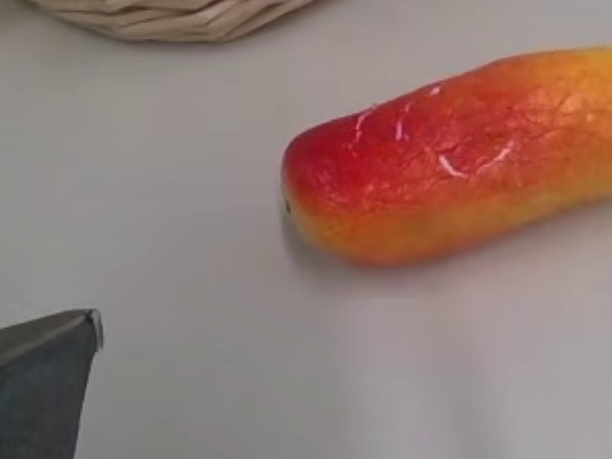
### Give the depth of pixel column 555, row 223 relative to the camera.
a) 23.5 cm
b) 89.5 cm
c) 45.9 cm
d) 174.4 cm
a) 23.5 cm

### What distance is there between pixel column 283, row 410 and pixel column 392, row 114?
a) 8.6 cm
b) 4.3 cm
a) 8.6 cm

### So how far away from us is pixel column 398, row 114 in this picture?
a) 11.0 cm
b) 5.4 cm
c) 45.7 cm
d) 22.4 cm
d) 22.4 cm

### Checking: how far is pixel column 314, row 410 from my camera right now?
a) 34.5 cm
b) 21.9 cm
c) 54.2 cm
b) 21.9 cm

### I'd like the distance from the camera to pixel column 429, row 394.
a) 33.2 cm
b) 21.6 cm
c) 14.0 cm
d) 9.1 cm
b) 21.6 cm

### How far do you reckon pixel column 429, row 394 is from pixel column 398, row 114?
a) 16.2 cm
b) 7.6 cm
b) 7.6 cm

